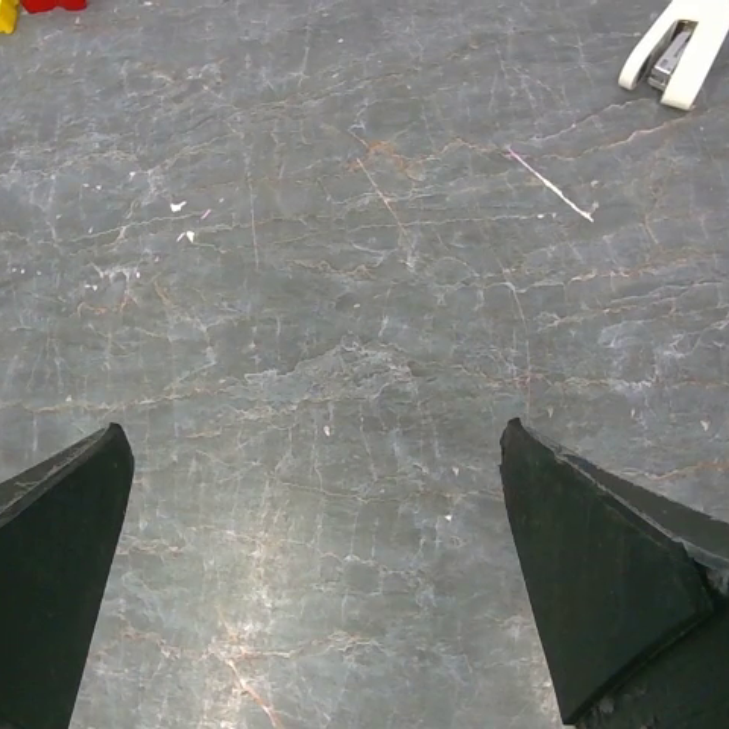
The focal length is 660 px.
The gripper needs to line up with the stapler @ column 675, row 53; what side-to-side move does that take?
a. left 19.5 centimetres b. right 19.5 centimetres
b. right 19.5 centimetres

Give the along-axis distance from the fingertip plane to the stapler @ column 675, row 53.
a. 27.5 centimetres b. 41.8 centimetres c. 11.9 centimetres d. 18.0 centimetres
a. 27.5 centimetres

